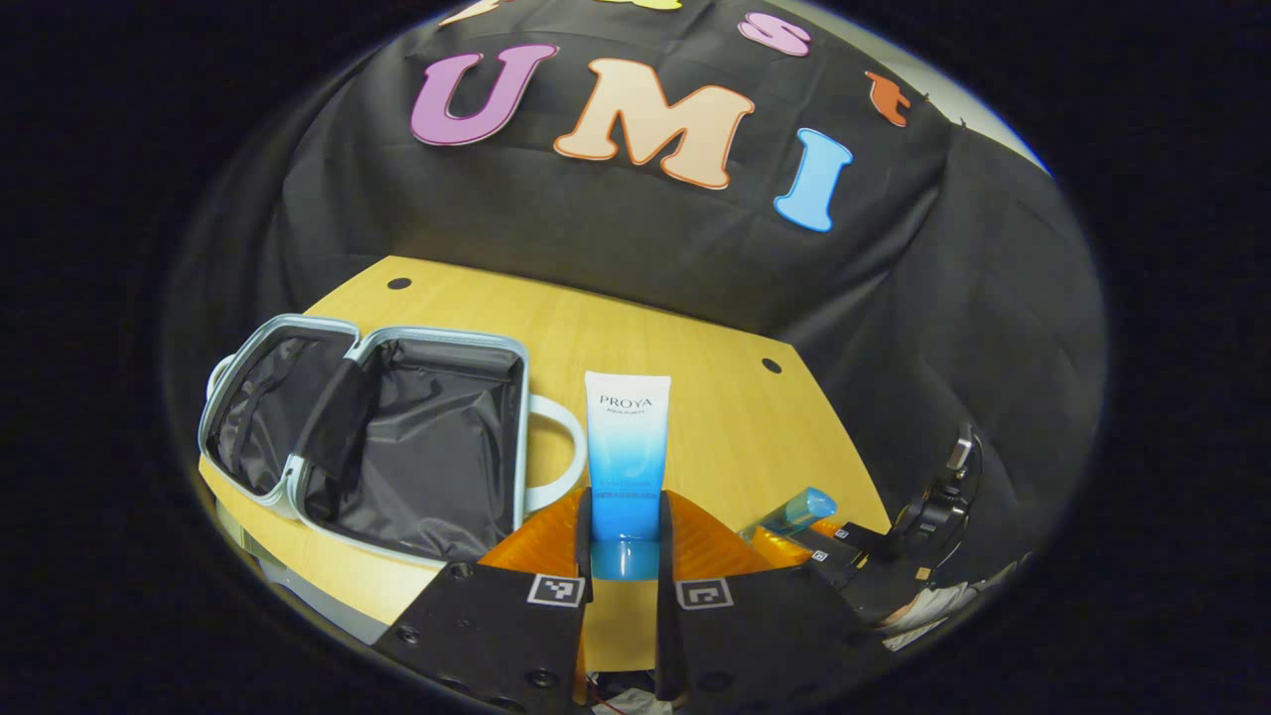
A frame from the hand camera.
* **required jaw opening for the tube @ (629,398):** 1.2 inches
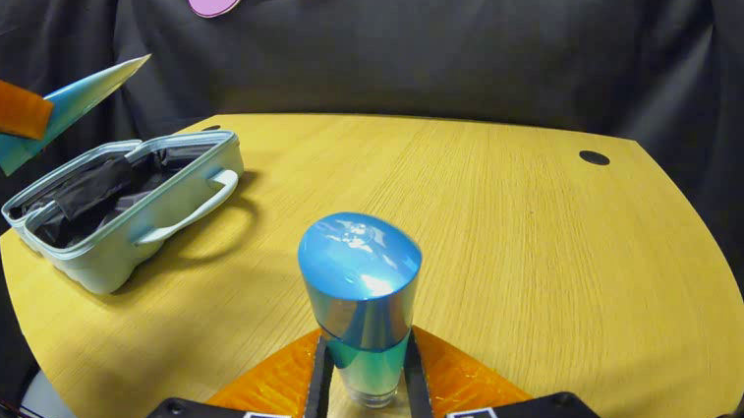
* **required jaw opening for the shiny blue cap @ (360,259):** 1.3 inches
